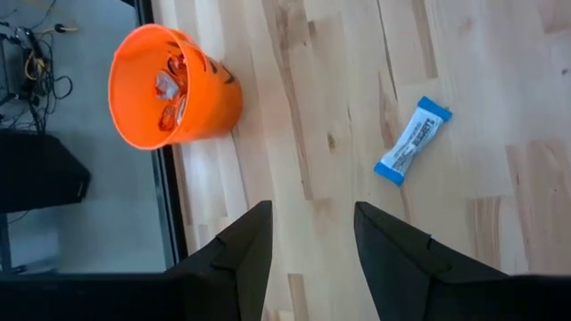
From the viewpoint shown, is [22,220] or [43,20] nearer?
[43,20]

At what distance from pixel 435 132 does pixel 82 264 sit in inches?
105.87

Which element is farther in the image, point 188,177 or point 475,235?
point 188,177

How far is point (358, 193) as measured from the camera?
13.54 inches

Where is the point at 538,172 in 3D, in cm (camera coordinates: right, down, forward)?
(23.2, 0.9, 26.5)

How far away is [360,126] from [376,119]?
0.76 inches

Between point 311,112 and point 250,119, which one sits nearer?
point 311,112

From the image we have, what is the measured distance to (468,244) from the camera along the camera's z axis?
293 mm

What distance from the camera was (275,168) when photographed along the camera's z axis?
1.298 feet

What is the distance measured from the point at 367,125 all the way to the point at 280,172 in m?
0.129

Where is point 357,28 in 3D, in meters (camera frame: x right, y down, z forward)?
(0.081, -0.157, 0.336)

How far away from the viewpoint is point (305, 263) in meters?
0.380

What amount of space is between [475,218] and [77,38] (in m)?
2.659

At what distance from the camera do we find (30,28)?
2.334m

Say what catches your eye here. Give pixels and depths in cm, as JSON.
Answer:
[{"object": "light blue candy", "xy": [412, 141], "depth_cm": 30.2}]

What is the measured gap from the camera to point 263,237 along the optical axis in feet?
0.270

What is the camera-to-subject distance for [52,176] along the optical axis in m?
1.839

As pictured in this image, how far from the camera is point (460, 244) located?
29.6 centimetres
